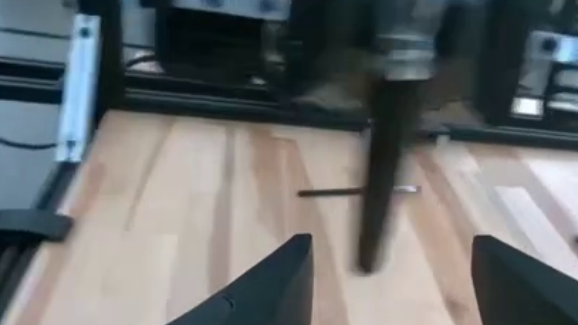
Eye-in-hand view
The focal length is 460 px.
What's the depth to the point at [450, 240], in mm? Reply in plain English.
Looking through the camera, the point at [450, 240] is about 447 millimeters away.
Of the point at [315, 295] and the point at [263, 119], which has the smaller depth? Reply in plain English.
Between the point at [315, 295] and the point at [263, 119], the one closer to the camera is the point at [315, 295].
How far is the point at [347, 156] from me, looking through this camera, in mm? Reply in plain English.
The z-distance from the camera to the point at [347, 156] is 556 millimeters.
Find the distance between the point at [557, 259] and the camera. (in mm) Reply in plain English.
As far as I can tell, the point at [557, 259] is 443 millimeters from the camera.
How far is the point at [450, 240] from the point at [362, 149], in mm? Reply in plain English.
Straight-line distance, the point at [450, 240] to the point at [362, 149]: 173 millimeters.
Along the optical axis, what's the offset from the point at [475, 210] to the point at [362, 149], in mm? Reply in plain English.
The distance from the camera to the point at [362, 149] exceeds that to the point at [475, 210] by 80 millimeters.
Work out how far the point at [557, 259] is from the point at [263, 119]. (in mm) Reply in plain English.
A string stretched from the point at [557, 259] to the point at [263, 119] would measure 376 millimeters.
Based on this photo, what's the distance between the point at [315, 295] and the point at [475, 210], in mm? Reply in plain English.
The real-world distance between the point at [315, 295] and the point at [475, 210] is approximately 229 millimeters.
